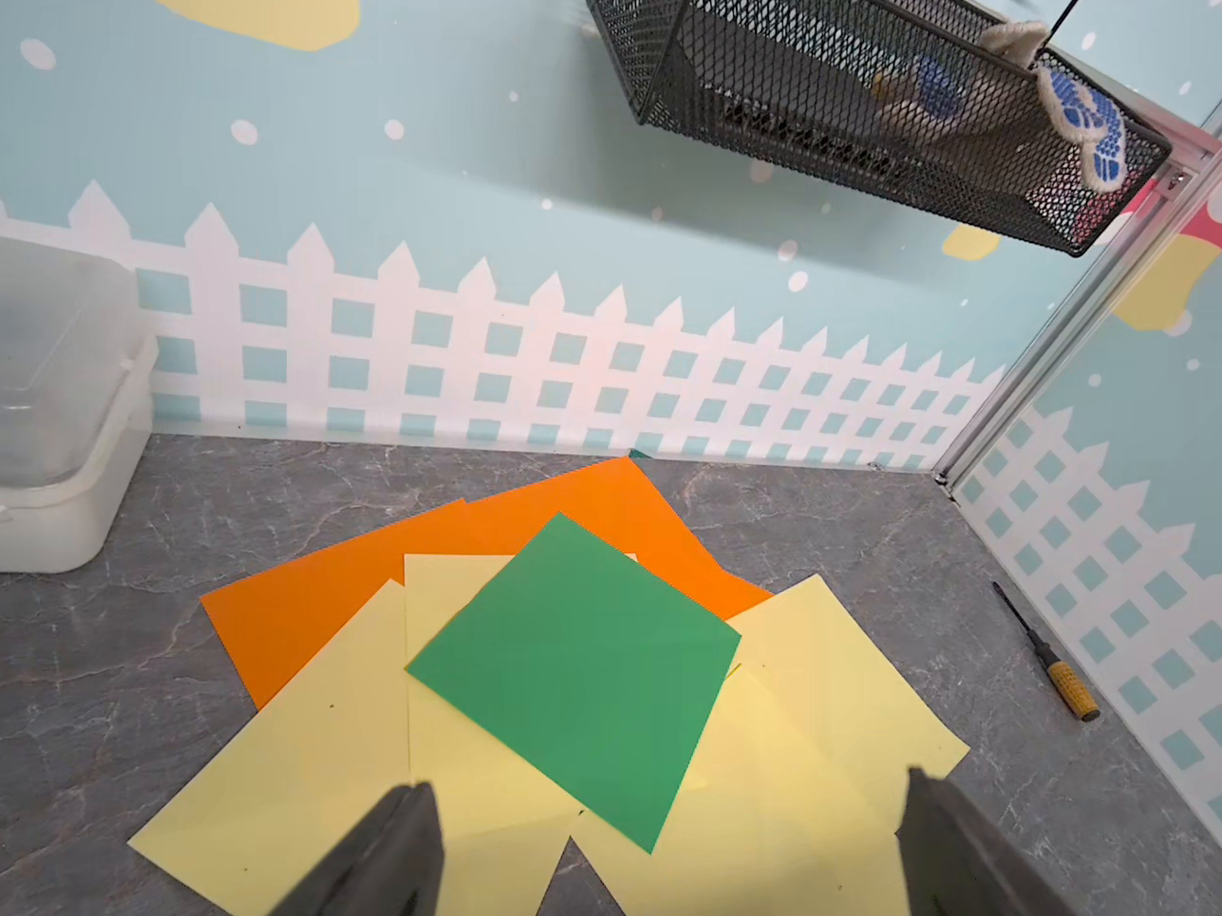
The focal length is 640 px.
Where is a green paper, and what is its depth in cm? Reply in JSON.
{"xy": [585, 663], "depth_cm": 47.4}
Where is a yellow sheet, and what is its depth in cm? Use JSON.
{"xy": [312, 761], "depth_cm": 36.6}
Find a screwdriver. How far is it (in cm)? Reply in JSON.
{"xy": [1072, 690], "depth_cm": 63.3}
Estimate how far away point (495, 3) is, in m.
0.414
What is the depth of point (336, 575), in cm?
45.4
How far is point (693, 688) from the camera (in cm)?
49.2
